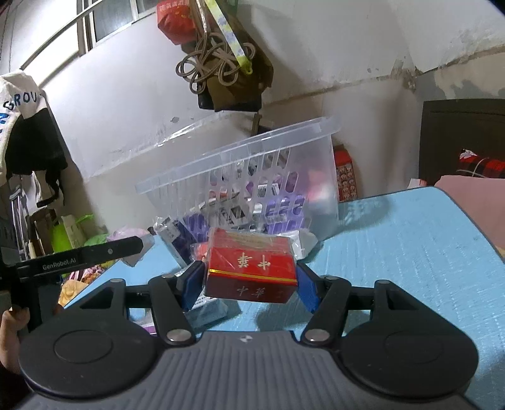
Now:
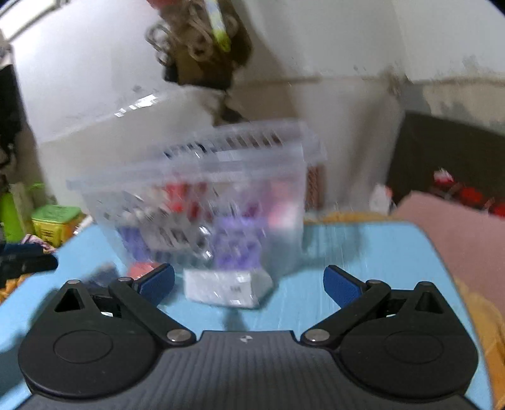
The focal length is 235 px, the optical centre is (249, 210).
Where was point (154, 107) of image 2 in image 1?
[192, 134]
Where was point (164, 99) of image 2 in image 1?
[200, 125]
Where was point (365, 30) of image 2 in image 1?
[369, 32]
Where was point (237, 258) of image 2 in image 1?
[286, 222]
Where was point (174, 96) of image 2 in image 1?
[209, 121]
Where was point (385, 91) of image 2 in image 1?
[401, 87]
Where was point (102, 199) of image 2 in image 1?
[170, 194]
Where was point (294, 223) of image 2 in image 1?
[327, 188]
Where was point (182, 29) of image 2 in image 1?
[207, 60]
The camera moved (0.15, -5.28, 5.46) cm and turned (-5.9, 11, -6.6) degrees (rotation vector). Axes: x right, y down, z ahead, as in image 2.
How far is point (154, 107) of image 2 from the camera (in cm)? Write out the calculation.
In image 1: (192, 134)
Lens distortion: too large to triangulate
Estimated depth ≈ 81.3 cm
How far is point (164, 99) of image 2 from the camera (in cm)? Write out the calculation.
In image 1: (200, 125)
Lens distortion: too large to triangulate
Estimated depth ≈ 80.5 cm
